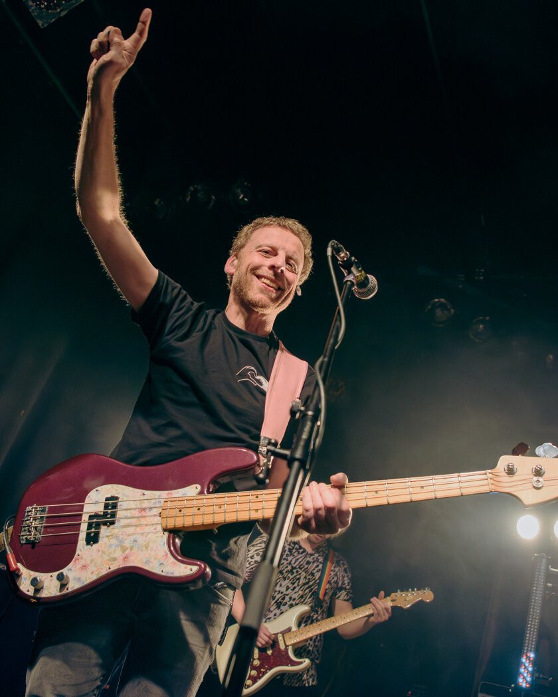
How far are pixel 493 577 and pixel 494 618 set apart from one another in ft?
1.37

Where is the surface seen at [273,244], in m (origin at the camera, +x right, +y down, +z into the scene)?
(-0.04, -0.76, 2.83)

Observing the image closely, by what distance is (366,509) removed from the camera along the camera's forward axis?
5379 millimetres

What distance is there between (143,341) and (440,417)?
3999 millimetres

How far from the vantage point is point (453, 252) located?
4.99 m

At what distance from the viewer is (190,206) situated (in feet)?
14.9

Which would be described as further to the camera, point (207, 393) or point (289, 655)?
point (289, 655)

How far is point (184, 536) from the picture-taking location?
67.4 inches

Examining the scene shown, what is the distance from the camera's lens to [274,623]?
3.92m

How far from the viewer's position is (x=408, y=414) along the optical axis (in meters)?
5.36

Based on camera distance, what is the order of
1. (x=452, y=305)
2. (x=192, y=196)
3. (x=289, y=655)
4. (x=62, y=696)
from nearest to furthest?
(x=62, y=696) < (x=289, y=655) < (x=192, y=196) < (x=452, y=305)

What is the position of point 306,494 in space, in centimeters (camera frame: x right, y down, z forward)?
(12, 63, 166)

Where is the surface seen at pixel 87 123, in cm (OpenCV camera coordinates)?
(-89, -105, 180)

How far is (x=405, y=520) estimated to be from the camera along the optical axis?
5188 millimetres

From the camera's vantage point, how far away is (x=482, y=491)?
6.47 feet

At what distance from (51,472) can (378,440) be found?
4.46m

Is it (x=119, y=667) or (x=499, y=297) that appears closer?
(x=119, y=667)

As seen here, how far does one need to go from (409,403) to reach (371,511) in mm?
1620

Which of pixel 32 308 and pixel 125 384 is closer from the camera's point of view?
pixel 32 308

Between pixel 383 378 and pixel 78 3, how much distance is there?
5.22 metres

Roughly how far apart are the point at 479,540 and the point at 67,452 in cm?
491

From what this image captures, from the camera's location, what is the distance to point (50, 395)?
4031 mm

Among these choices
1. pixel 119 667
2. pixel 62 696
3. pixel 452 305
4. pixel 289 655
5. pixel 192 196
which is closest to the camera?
pixel 62 696
